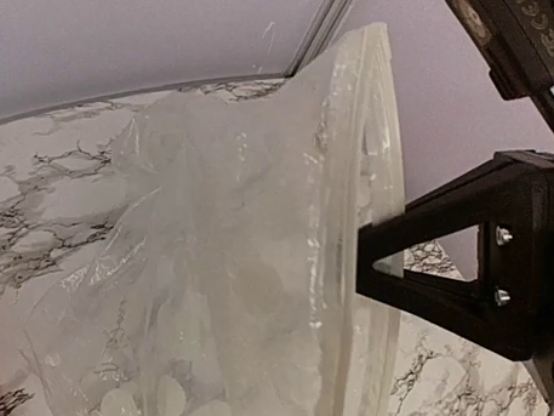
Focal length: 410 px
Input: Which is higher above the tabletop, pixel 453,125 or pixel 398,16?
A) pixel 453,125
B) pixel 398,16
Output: B
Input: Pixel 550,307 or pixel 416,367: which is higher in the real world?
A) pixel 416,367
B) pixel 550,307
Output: B
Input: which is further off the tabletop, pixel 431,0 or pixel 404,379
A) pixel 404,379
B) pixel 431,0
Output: B
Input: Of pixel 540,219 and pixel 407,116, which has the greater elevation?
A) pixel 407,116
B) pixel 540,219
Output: B
